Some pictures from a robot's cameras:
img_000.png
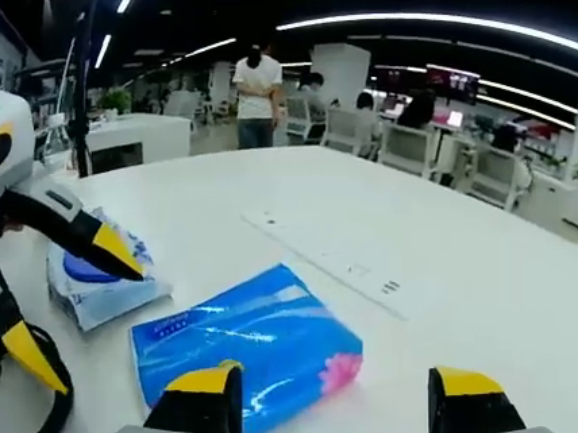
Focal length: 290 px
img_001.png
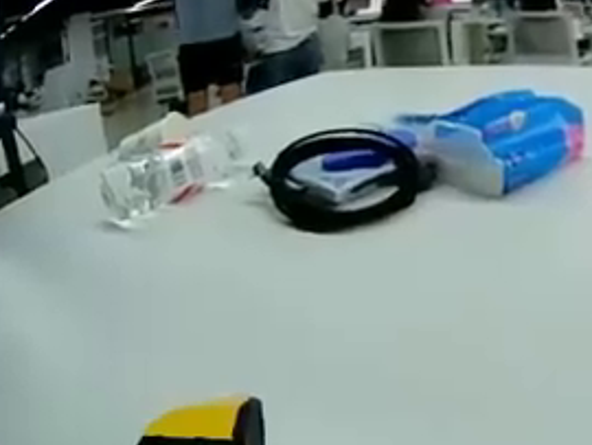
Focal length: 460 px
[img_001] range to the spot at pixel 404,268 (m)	0.280
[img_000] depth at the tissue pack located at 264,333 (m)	0.144
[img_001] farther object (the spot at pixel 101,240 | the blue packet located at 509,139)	spot at pixel 101,240
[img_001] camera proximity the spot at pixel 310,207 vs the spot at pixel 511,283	spot at pixel 511,283
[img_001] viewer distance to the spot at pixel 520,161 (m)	0.334
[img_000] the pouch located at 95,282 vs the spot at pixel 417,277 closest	pouch located at 95,282
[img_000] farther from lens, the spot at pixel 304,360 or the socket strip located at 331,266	socket strip located at 331,266
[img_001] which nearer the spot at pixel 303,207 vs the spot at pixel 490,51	spot at pixel 303,207
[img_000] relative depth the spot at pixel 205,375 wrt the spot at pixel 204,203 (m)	-0.388
